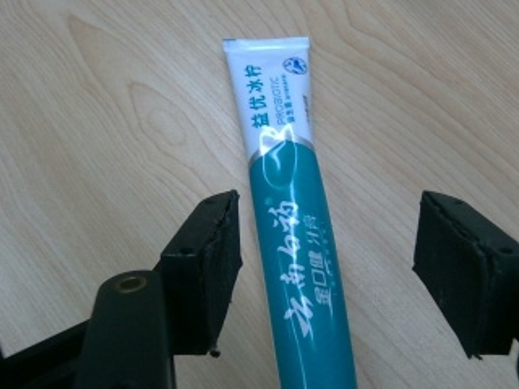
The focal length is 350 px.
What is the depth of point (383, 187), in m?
0.18
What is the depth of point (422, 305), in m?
0.17
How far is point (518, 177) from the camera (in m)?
0.19
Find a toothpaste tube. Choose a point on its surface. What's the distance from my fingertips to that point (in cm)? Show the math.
Where the fingertips would meet: at (327, 214), depth ≈ 11.2 cm
Toothpaste tube: at (268, 60), depth ≈ 18.0 cm
Ahead = object depth - fingertip depth = 18.0 - 11.2 = 6.8 cm
Right of the fingertips ≈ -2.5 cm
Down from the fingertips ≈ -7.5 cm
Straight-line distance = sqrt(ahead^2 + right^2 + down^2) = sqrt(6.8^2 + (-2.5)^2 + (-7.5)^2) = 10.4 cm
